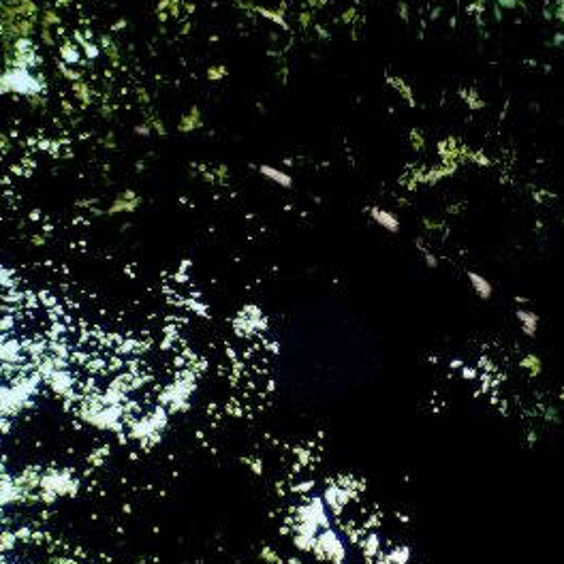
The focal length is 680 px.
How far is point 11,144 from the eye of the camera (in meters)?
10.1

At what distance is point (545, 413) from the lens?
6257 cm

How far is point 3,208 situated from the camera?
38.9 ft

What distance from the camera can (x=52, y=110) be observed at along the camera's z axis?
10814 millimetres

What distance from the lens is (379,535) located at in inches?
801

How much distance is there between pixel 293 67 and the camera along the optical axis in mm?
13285

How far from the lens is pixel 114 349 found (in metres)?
16.7

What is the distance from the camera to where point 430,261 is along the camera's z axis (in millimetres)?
9646

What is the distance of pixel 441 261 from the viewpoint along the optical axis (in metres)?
9.63
